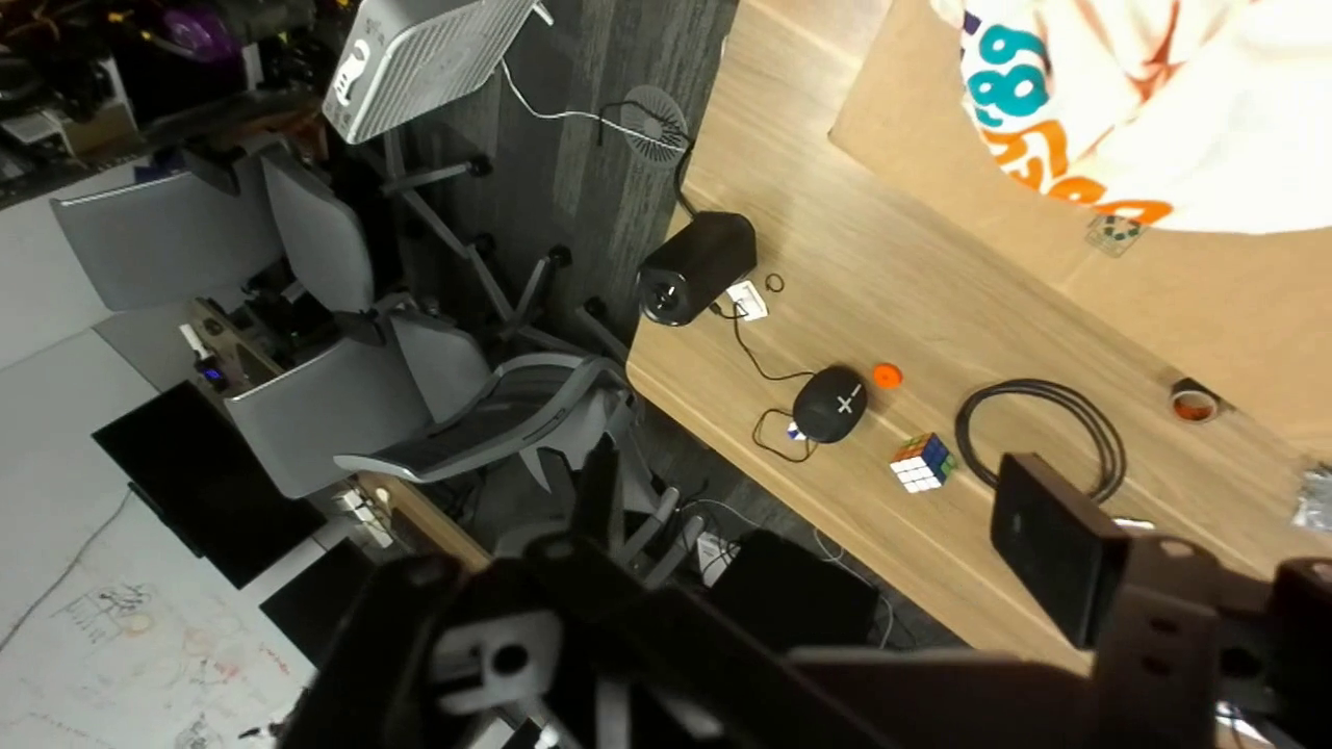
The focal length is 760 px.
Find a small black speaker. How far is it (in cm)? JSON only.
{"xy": [705, 258], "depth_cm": 106.2}
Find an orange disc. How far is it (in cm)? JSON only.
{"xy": [886, 372], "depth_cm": 111.3}
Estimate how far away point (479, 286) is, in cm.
296.1
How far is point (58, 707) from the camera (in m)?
2.647
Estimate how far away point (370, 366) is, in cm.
260.4
